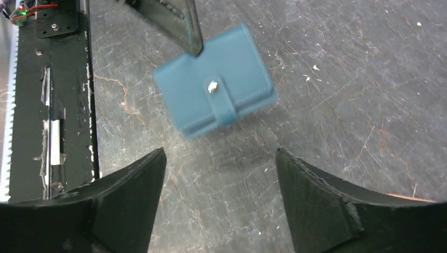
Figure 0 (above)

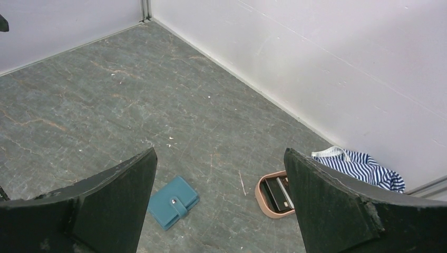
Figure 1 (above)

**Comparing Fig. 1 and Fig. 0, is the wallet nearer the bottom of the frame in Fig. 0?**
no

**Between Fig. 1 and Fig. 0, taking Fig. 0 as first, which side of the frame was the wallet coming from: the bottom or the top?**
the top

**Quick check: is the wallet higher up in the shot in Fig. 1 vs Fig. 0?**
no

